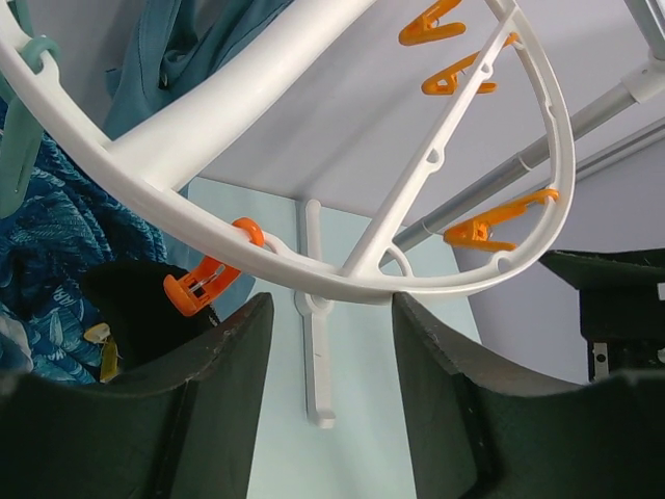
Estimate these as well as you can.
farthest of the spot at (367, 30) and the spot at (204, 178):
the spot at (204, 178)
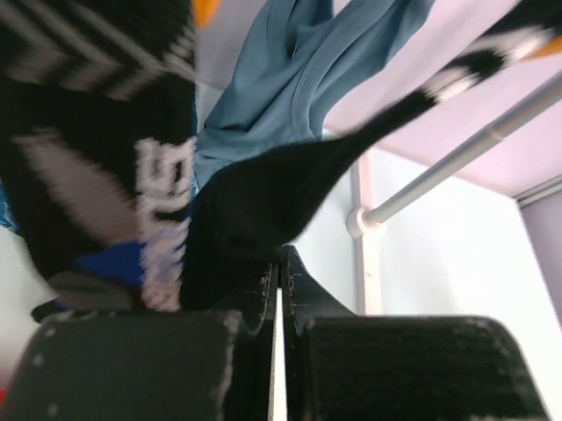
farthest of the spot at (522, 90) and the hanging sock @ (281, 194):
the spot at (522, 90)
